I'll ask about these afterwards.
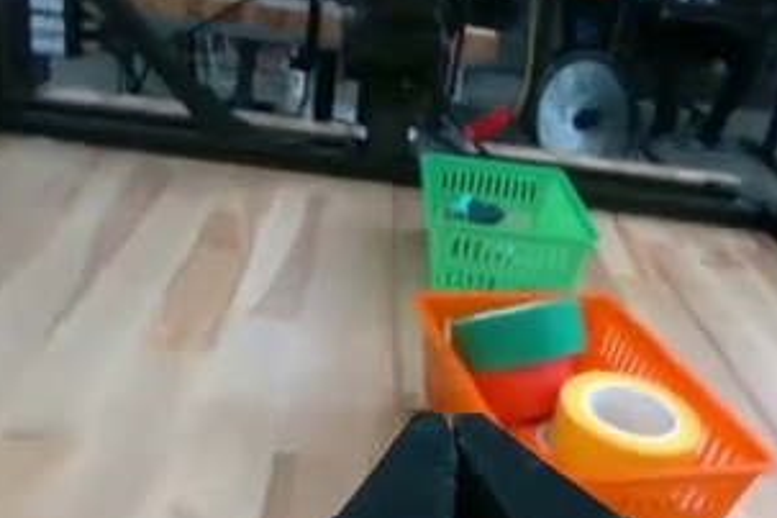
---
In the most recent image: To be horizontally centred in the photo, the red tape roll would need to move left.
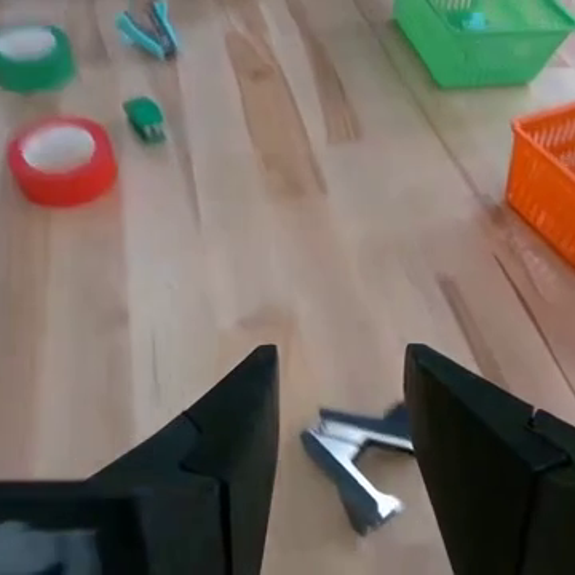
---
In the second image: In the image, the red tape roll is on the left.
